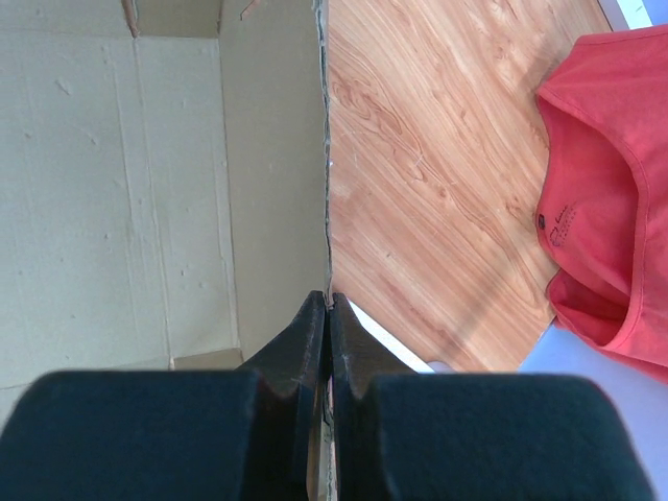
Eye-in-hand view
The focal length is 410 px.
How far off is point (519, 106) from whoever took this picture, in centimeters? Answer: Approx. 45 centimeters
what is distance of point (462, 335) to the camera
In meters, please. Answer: Approx. 0.48 meters
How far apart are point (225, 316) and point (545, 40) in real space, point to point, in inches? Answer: Approx. 18 inches
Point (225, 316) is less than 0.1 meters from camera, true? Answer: Nope
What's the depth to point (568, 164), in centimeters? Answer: Approx. 46 centimeters
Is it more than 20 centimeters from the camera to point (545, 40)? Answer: Yep
